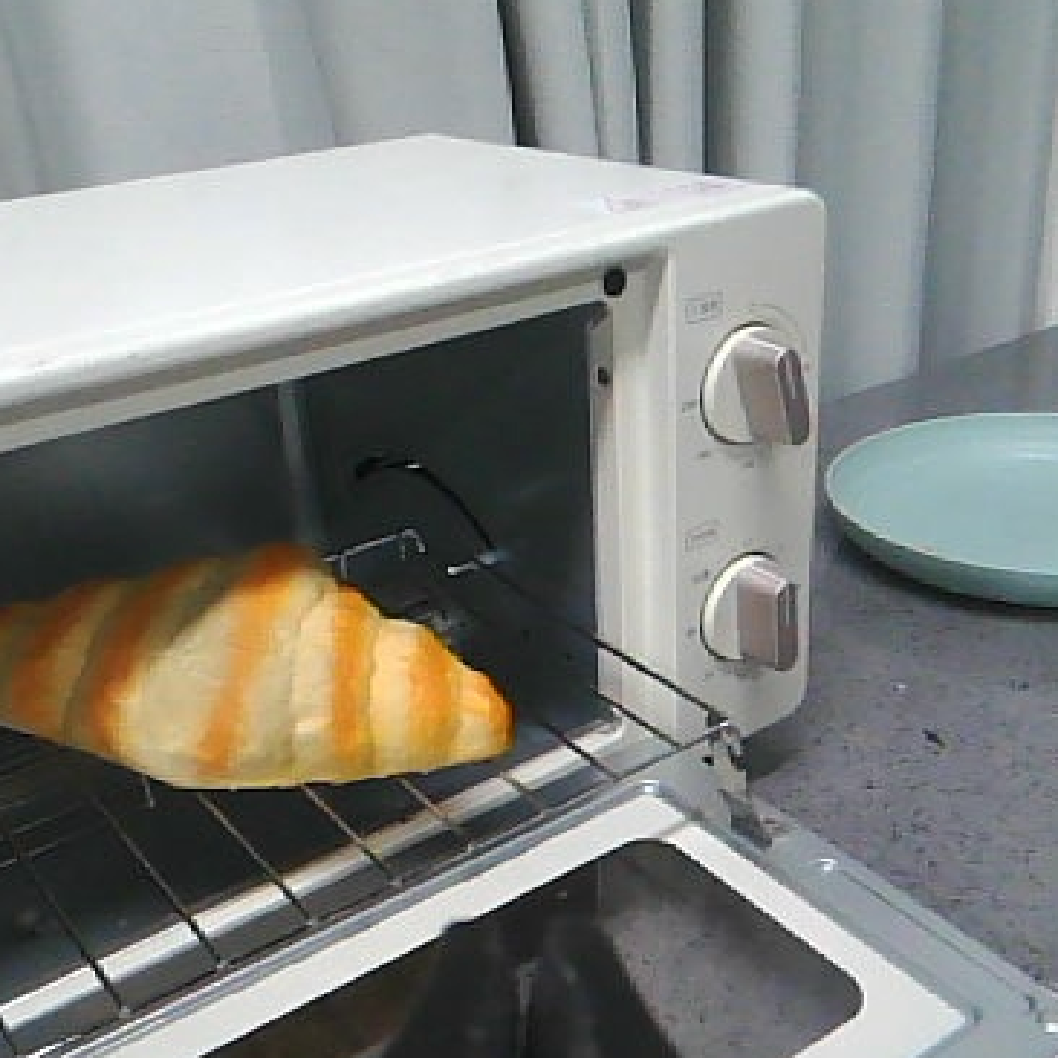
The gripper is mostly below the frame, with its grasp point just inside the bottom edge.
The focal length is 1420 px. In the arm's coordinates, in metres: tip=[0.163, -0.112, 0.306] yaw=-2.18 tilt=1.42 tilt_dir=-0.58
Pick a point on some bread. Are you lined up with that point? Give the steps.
Bread: pixel (215, 669)
Where the gripper would land, going straight down: below the picture
Gap right in the picture: about -0.093 m
Gap up in the picture: about 0.231 m
Picture right, in the arm's axes = (cos(yaw), sin(yaw)) = (cos(-2.18), sin(-2.18)) = (-0.572, -0.820)
Picture up, in the arm's axes = (-sin(yaw), cos(yaw)) = (0.820, -0.572)
Move = gap right * picture right + gap up * picture up = -0.093 * (-0.572, -0.820) + 0.231 * (0.820, -0.572) = (0.243, -0.056) m
Target = tip + move = (0.163, -0.112) + (0.243, -0.056) = (0.406, -0.168) m
Distance to move = sqrt(0.243^2 + (-0.056)^2) = 0.249 m
Lined up (within 0.02 m)? 0.249 >= 0.02, so no
